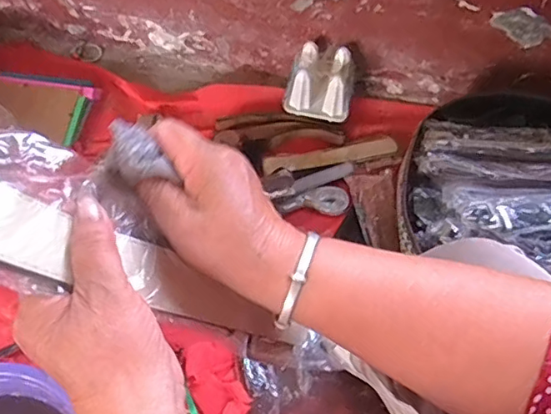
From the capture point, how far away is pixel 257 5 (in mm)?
1009

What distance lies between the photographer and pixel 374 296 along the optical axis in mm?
297

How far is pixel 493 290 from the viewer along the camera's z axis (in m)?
0.311

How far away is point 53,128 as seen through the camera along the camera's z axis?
101.0cm

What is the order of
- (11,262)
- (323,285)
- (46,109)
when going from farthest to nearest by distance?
(46,109)
(323,285)
(11,262)

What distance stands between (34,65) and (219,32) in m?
0.387

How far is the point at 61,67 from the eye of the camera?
110.7cm

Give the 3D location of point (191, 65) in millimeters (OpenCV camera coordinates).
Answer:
(-181, -304, 1157)

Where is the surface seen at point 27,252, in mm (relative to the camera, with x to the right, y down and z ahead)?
(-120, 22, 260)

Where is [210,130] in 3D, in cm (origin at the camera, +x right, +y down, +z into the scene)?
(-13.1, -15.4, 108.6)

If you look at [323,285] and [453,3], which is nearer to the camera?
[323,285]

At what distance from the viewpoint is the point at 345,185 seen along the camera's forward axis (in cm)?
98.0

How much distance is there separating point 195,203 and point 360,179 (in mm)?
711

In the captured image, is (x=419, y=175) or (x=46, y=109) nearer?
(x=419, y=175)

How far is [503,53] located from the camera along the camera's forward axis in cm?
97.9

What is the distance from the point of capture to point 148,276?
30.3 cm

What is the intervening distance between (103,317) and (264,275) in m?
0.089

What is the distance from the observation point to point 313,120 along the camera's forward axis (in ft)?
3.407

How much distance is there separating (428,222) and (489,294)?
1.590ft

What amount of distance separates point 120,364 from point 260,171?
765 millimetres

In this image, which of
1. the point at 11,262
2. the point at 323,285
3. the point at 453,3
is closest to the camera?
the point at 11,262

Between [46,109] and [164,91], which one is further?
[164,91]

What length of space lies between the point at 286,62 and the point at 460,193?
19.51 inches
